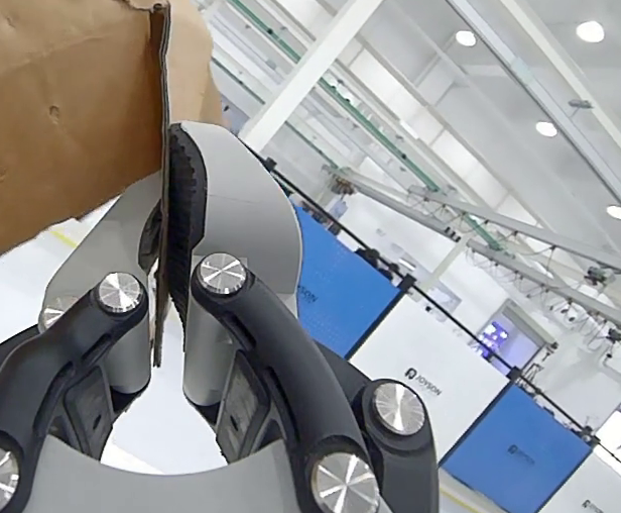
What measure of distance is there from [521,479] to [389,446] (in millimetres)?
5404

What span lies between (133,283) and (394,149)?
6.185 metres

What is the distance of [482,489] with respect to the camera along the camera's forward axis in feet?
15.486

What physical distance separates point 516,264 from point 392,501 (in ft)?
22.403

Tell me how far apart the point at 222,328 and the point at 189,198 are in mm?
32

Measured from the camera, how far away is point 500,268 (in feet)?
21.216

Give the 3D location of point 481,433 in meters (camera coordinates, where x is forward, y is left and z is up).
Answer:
(4.622, -1.345, -1.416)

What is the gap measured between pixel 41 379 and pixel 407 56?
6123 millimetres

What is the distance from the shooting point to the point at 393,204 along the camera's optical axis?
19.898 feet

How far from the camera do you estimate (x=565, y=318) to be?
6675mm

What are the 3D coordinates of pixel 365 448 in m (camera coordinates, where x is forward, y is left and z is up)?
(0.074, -0.007, -0.026)

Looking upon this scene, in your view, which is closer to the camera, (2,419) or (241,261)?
(2,419)

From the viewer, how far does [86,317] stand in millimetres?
79

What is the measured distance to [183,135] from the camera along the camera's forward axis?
10.9 centimetres

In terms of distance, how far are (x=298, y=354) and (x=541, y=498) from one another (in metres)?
5.623

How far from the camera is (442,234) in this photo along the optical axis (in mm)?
6210

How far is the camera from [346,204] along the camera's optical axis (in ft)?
20.041

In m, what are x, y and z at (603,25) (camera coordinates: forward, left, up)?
(4.230, -2.475, 1.907)

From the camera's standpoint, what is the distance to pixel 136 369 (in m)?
0.091
